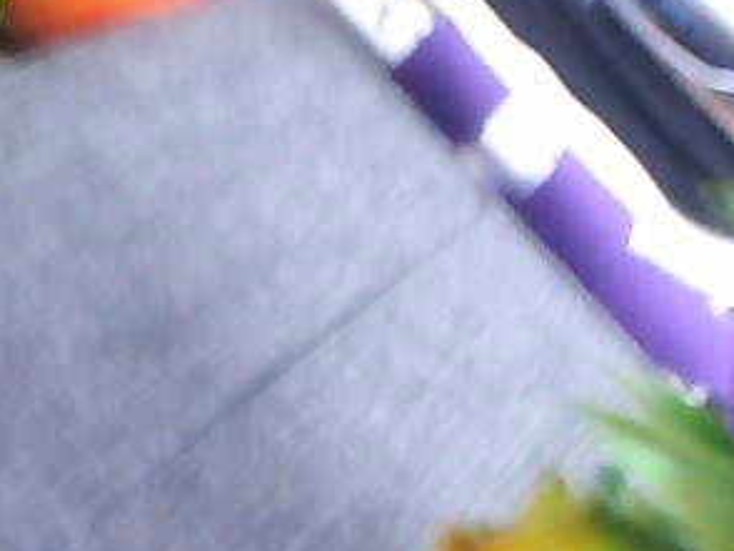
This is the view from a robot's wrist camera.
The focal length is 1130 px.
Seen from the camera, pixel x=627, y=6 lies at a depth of 43 centimeters.
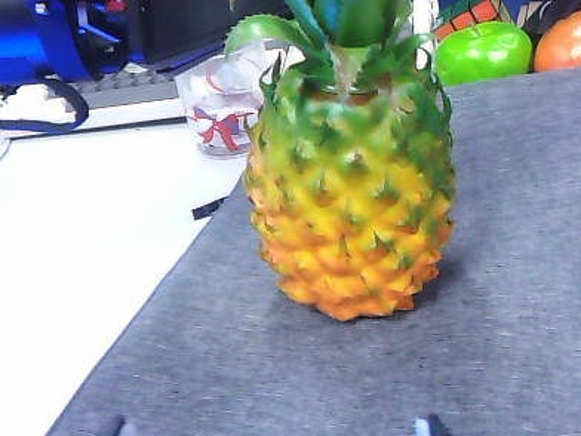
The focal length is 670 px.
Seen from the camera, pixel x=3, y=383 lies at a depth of 38 centimeters.
